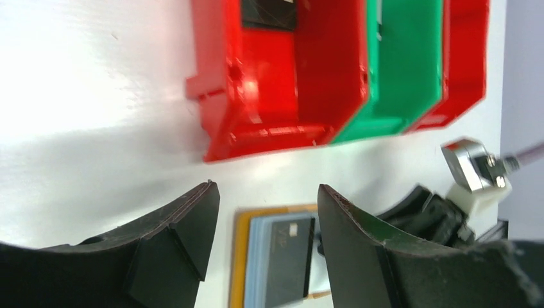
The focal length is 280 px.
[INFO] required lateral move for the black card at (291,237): Right.
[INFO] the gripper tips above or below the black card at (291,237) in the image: Above.
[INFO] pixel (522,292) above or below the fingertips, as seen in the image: Below.
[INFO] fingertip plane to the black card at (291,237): 29 mm.
